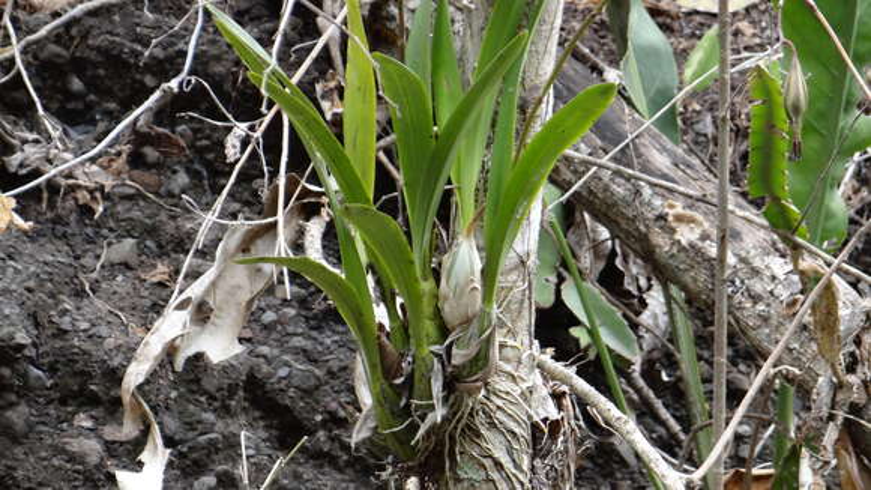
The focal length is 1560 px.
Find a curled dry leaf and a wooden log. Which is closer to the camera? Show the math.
Curled dry leaf: at (206, 310), depth ~ 146.4 cm
Wooden log: at (693, 232), depth ~ 165.3 cm
Compare the depths: 146.4 < 165.3
Closer to the camera: curled dry leaf
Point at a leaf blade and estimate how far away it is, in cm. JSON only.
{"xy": [538, 175], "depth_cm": 121.1}
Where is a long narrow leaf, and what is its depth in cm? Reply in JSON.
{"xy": [457, 139], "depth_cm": 118.6}
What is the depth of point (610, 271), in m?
1.941
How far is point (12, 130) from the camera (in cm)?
179.6
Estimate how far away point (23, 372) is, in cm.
163.1
